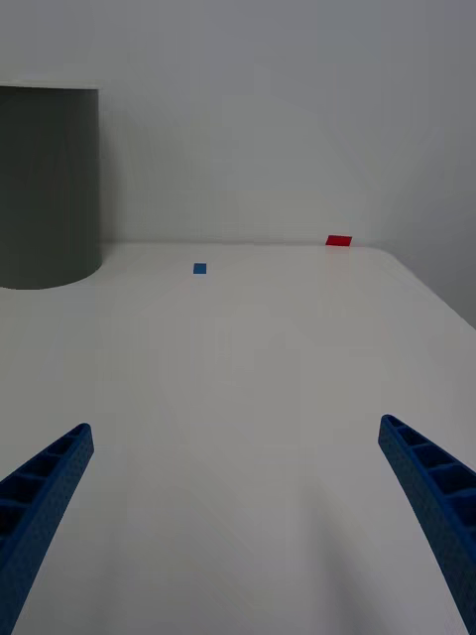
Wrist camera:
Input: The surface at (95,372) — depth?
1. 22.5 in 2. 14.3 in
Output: 2
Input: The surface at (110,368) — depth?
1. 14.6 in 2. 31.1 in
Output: 1
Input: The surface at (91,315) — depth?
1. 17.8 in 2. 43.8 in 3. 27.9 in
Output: 1
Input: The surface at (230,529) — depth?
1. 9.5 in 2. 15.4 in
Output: 1
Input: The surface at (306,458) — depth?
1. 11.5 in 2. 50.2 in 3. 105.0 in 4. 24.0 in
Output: 1
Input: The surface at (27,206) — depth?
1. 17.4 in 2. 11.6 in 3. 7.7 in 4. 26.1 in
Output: 1
